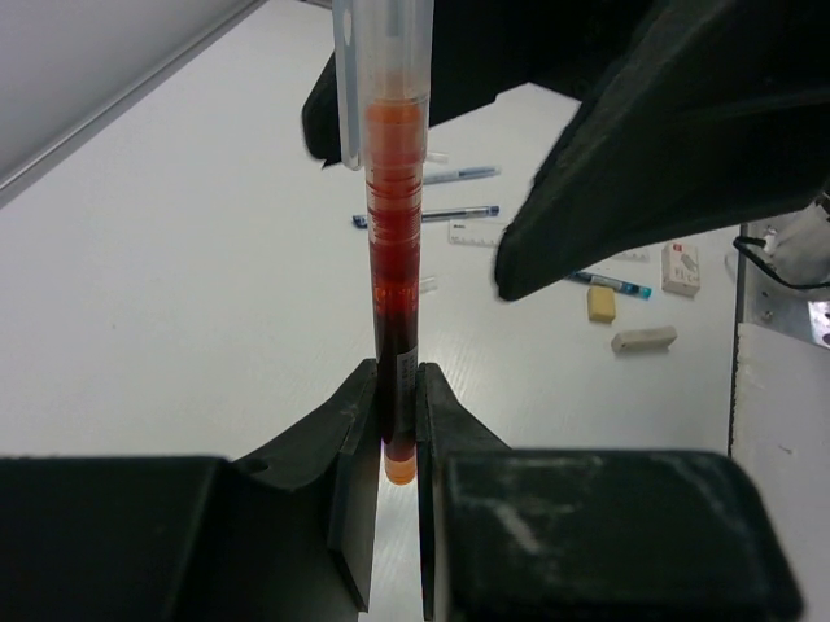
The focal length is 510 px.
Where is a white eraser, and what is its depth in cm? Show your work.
Location: (681, 268)
Opposite edges: (662, 270), (698, 270)
Span in pixels = 698 − 662 = 36 px
Physical span ≈ 3.5 cm
Depth = focal length × physical span / span in pixels = 510 × 3.5 / 36 = 49.6 cm
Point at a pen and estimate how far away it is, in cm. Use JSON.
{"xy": [488, 210], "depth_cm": 53.5}
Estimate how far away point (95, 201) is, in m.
0.50
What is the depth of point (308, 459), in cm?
7.9
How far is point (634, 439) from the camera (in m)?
0.41
